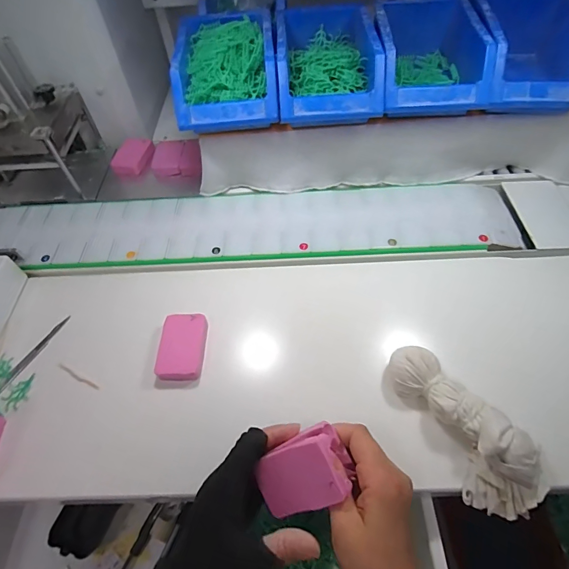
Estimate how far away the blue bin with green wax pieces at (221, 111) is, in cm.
49.3
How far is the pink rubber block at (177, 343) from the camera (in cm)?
41.4
